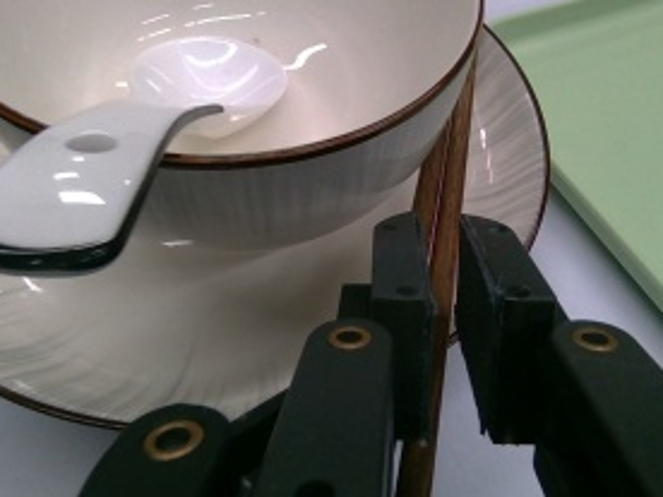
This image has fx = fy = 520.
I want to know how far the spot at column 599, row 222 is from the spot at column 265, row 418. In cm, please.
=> Approx. 14.4 centimetres.
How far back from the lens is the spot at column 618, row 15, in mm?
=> Approx. 231 millimetres.
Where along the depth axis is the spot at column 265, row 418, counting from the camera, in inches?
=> Approx. 2.6 inches.
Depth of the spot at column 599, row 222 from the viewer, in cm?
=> Approx. 16.7 centimetres.
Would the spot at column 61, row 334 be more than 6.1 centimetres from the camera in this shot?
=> Yes.
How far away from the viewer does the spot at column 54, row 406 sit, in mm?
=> Approx. 111 millimetres.
